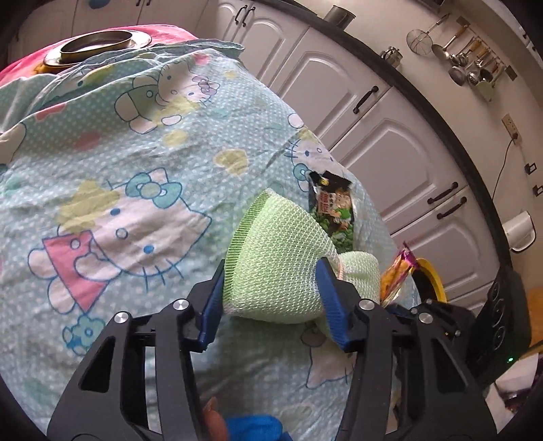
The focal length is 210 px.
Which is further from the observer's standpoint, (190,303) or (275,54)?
(275,54)

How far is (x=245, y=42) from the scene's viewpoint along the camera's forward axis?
749 millimetres

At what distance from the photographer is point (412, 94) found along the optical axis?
1.427 feet

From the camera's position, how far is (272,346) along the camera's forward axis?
11.4 centimetres

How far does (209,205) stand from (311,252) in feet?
0.248

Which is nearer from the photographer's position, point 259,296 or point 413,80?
point 259,296

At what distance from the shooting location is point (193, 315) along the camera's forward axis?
7.4cm

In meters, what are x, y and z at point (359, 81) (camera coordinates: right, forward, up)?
(0.292, 0.543, 0.444)

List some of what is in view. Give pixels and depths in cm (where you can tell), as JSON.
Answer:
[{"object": "green-and-black snack wrapper", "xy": [334, 207], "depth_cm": 18.2}, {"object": "pale green knitted mesh pouch", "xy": [285, 251]}]

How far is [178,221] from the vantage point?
12.5 cm

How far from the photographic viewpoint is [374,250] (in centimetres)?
21.5

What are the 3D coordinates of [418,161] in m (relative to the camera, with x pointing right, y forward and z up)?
(0.463, 0.523, 0.172)

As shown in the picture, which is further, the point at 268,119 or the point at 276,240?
the point at 268,119

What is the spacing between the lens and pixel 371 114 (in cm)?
56.9

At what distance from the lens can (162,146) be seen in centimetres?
14.4

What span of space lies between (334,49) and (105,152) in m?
0.764

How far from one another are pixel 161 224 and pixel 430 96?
1276 mm

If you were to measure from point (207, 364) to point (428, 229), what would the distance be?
75.1cm
